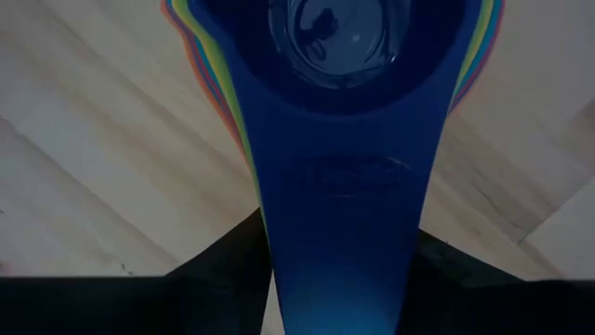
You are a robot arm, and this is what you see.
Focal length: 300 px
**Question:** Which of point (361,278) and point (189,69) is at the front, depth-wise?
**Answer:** point (361,278)

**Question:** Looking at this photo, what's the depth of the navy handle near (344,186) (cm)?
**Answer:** 6.7cm

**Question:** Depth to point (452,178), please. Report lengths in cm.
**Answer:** 13.4cm

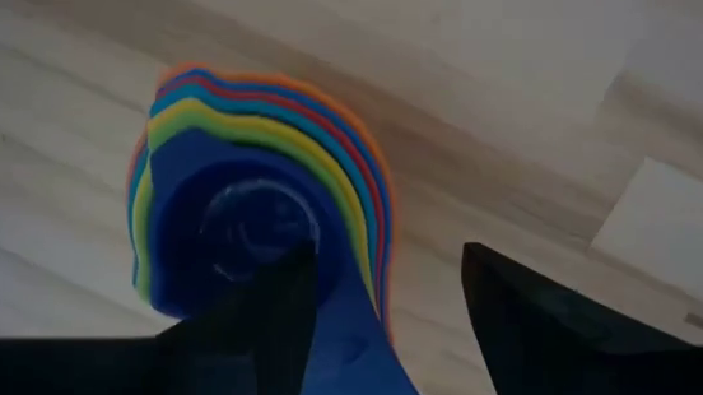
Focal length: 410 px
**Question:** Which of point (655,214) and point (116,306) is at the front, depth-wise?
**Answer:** point (655,214)

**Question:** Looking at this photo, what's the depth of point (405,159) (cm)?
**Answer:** 16.7cm

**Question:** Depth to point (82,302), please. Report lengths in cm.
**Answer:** 20.4cm

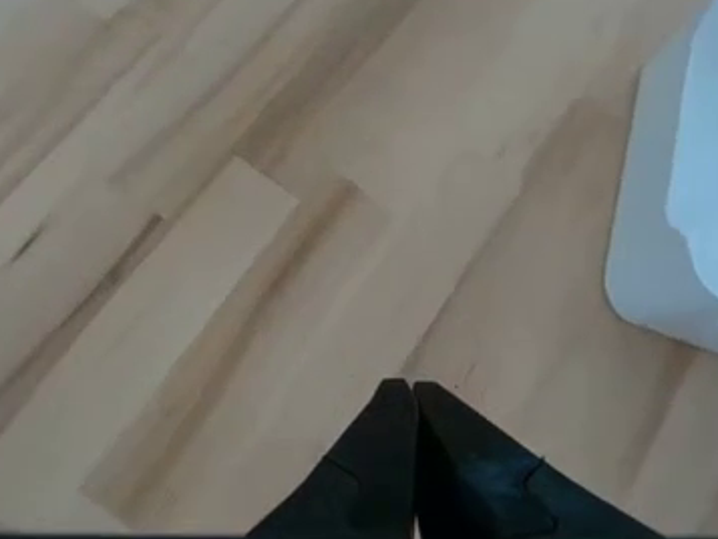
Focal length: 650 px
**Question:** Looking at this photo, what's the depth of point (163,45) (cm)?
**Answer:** 34.9cm

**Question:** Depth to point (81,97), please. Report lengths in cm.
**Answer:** 33.3cm

